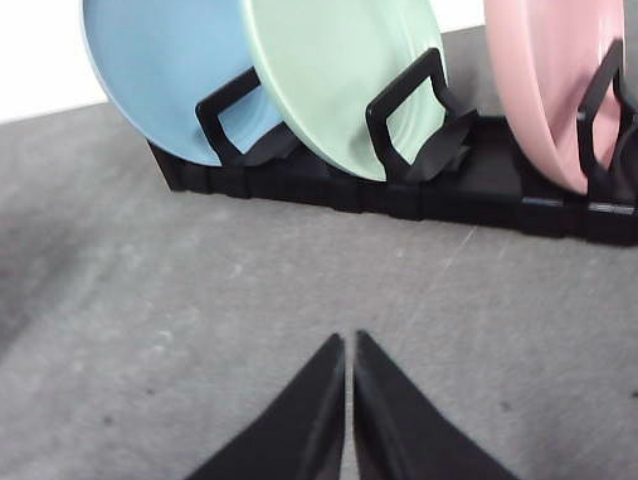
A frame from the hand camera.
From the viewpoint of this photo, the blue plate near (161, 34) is 46 centimeters away.
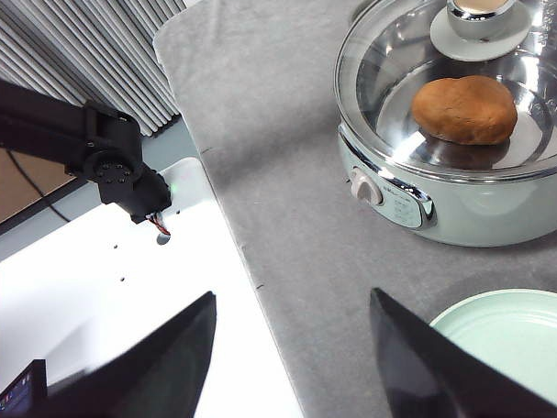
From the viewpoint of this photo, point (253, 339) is 43 centimeters away.
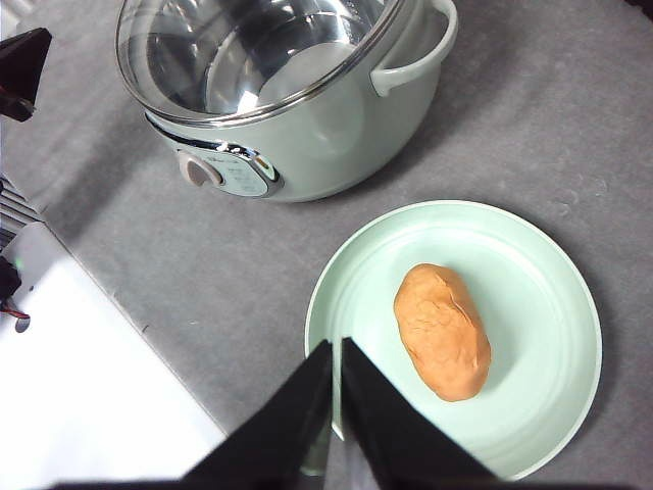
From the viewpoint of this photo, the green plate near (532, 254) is 33 centimeters away.
